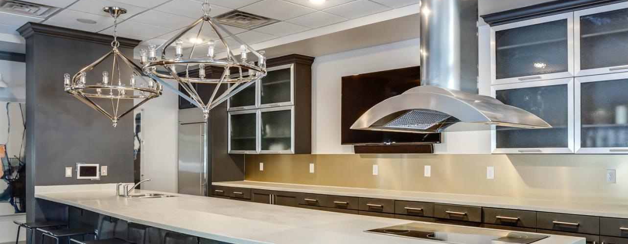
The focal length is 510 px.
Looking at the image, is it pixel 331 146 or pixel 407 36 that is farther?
pixel 331 146

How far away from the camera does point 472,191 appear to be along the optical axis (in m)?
4.49

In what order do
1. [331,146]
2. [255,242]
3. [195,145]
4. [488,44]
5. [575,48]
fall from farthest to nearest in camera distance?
[195,145] → [331,146] → [488,44] → [575,48] → [255,242]

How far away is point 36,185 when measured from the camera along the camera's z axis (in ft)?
17.5

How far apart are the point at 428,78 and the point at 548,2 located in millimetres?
1760

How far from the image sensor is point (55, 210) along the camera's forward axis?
17.9 feet

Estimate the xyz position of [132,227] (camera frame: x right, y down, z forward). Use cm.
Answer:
(-141, 83, 414)

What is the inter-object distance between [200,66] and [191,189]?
373 cm

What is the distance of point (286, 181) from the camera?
641cm

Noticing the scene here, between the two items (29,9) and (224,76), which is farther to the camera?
(29,9)

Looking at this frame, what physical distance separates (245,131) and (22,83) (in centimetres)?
277

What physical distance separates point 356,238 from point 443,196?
7.30 feet

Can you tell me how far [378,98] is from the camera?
5.14 meters

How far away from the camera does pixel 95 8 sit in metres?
4.63

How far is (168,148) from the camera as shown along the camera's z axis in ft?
25.0

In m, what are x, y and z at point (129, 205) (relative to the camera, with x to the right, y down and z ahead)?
(-1.40, 0.64, 4.04)

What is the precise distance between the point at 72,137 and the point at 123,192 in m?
0.91

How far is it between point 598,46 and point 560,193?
3.92 feet

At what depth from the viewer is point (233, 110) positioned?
267 inches

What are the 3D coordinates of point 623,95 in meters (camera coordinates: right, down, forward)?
(2.13, -0.19, 3.34)

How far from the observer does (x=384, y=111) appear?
8.10 feet

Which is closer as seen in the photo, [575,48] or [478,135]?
[575,48]

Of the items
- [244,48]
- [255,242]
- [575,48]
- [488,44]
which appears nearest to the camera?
[255,242]
